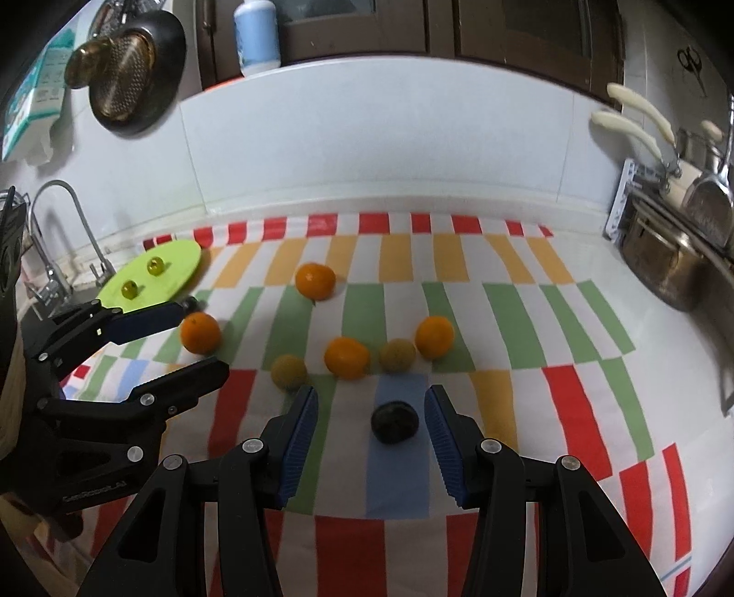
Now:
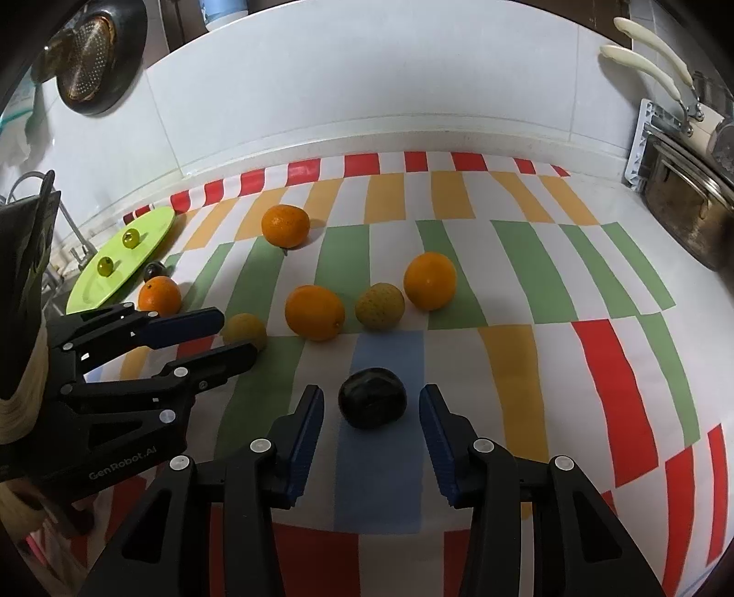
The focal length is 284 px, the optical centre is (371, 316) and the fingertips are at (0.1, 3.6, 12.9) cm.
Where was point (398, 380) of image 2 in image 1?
[412, 409]
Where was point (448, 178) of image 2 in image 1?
[448, 241]
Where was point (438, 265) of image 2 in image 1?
[441, 325]
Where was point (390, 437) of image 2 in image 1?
[406, 450]
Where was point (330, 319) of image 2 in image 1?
[360, 363]
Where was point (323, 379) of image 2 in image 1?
[354, 408]
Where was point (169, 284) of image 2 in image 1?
[211, 321]
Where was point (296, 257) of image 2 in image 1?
[323, 308]
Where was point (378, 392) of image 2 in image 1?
[400, 417]
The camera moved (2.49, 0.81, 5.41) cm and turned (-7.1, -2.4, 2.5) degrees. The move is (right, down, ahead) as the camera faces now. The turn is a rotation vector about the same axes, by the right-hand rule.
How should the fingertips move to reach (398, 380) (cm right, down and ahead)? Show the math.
Same point in image 1: (412, 409)
Lens distortion: too large to triangulate
Depth by eye ≈ 12.5 cm
Right of the camera = (x − centre x) × depth ÷ focal length = (398 − 371) × 12.5 ÷ 284 = 1.2 cm
Down from the camera = (y − centre y) × depth ÷ focal length = (380 − 316) × 12.5 ÷ 284 = 2.8 cm
From the fingertips = (right, down, depth) − fingertips = (1.2, 2.8, 12.5) − (0.1, 3.6, 12.9) = (1.1, -0.8, -0.4) cm
Would closing now pinch that exact spot? yes
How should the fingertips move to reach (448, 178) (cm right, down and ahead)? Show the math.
Same point in image 1: (448, 241)
Lens distortion: too large to triangulate
Depth by eye ≈ 28.4 cm
Right of the camera ≈ 8.7 cm
Down from the camera ≈ -15.5 cm
From the fingertips = (right, down, depth) − fingertips = (8.7, -15.5, 28.4) − (0.1, 3.6, 12.9) = (8.6, -19.1, 15.5) cm
Would closing now pinch that exact spot? no
